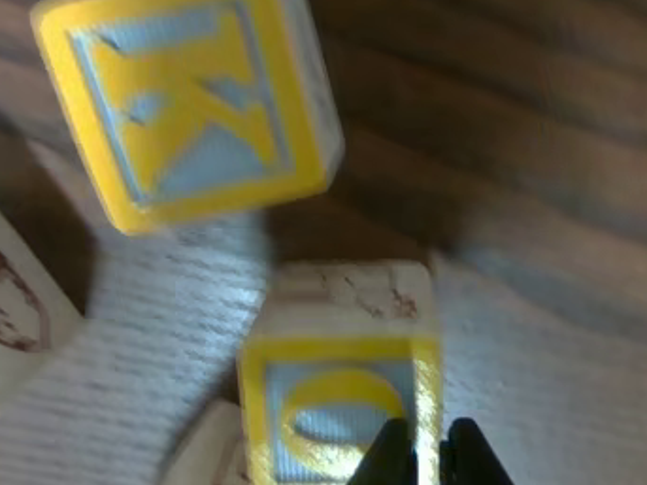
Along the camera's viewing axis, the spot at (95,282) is 12.5 cm out.
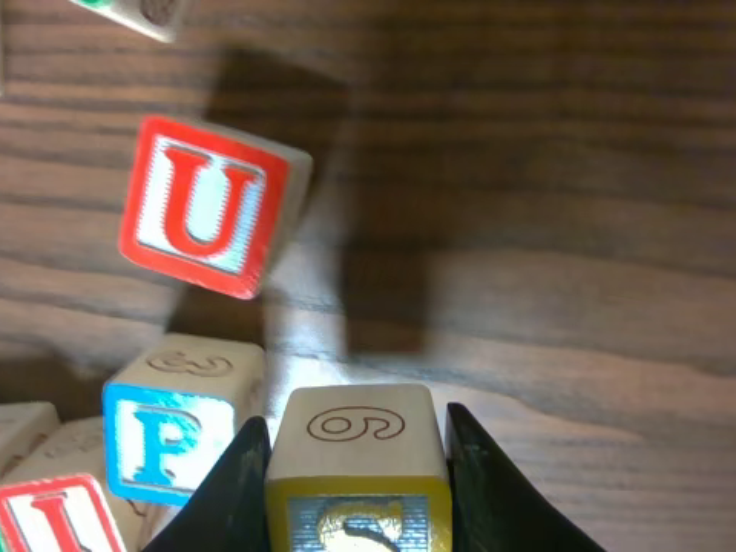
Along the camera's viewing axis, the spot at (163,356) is 12.4 cm out.
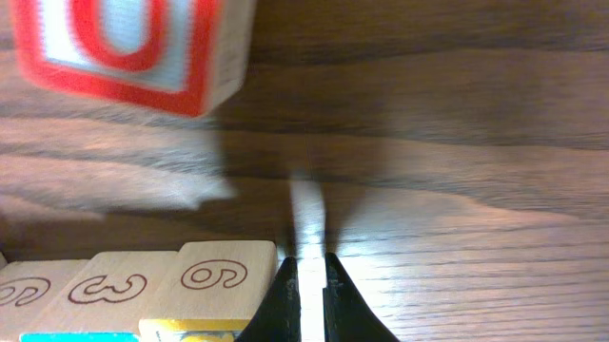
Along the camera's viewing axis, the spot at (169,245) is 10.0 cm out.
